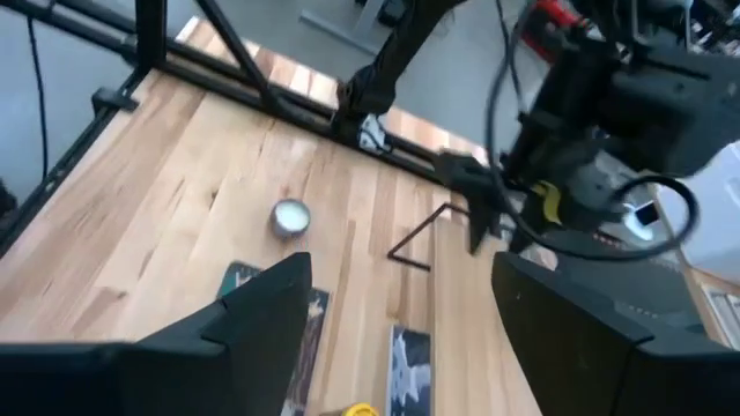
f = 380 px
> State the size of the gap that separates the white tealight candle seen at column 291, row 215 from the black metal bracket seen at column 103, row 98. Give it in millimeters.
272
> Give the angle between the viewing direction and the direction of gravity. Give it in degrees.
41
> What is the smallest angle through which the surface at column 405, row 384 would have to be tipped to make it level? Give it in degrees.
3
